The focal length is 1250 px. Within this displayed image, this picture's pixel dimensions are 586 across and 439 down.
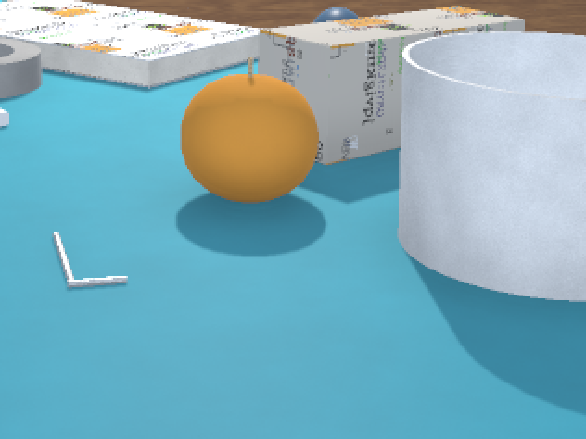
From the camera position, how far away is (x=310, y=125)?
0.673m

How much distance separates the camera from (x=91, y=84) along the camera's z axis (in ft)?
3.123

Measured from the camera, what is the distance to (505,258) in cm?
56.7

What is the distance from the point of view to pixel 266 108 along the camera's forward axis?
0.657 meters

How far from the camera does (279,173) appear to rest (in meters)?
0.663

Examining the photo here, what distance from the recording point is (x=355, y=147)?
778 mm

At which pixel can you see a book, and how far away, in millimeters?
(99, 37), 1015 millimeters

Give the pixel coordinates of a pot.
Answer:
(575, 160)
